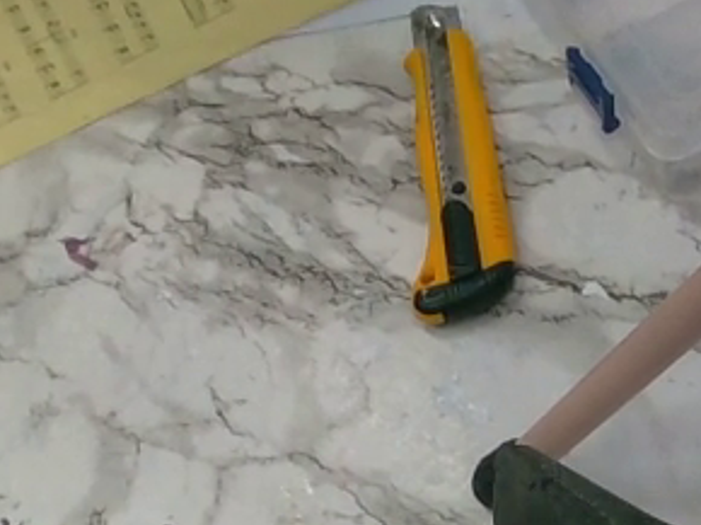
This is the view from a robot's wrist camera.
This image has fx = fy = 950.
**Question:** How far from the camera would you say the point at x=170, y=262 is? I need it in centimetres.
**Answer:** Approximately 42.1cm.

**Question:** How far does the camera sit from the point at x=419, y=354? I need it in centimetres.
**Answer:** Approximately 36.7cm.

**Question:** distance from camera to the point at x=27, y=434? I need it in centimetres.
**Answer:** Approximately 40.5cm.

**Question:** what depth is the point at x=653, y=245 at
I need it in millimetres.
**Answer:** Approximately 360mm.

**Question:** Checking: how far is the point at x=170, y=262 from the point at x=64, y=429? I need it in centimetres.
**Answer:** Approximately 8.8cm.

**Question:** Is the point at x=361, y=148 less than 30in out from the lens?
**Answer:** Yes.

